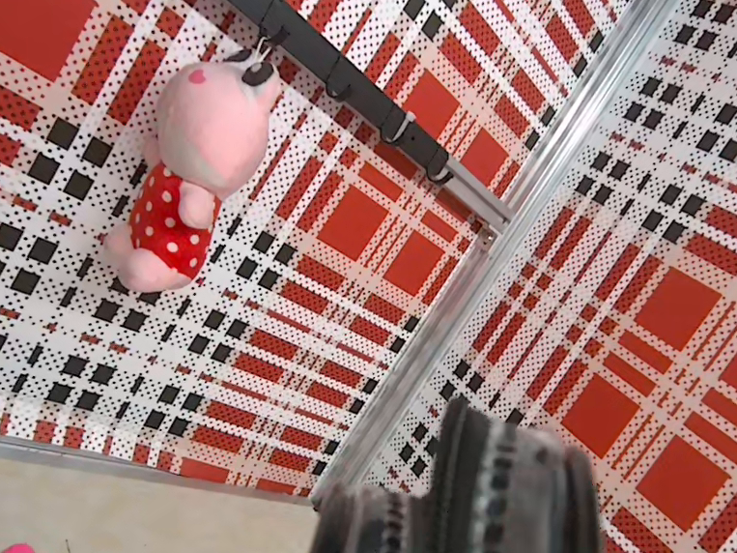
In this image, the depth of the point at (14, 435) is roughly 680 millimeters.
The distance between the lens and the point at (295, 249) is 761 millimeters.
The depth of the point at (417, 39) is 713 millimeters.
As far as I can tell, the point at (611, 518) is 678 millimeters from the camera.
The nearer to the camera, of the point at (96, 153) and the point at (411, 89), is the point at (96, 153).
In camera coordinates, the point at (303, 59) has a depth of 619 millimeters.
